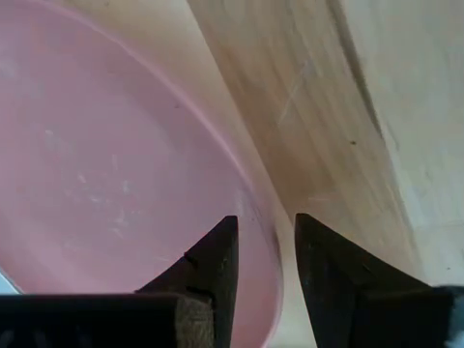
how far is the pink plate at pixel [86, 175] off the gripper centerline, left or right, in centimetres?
Around 8.5 cm left.
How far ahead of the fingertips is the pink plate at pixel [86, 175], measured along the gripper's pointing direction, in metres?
It's 0.047 m.
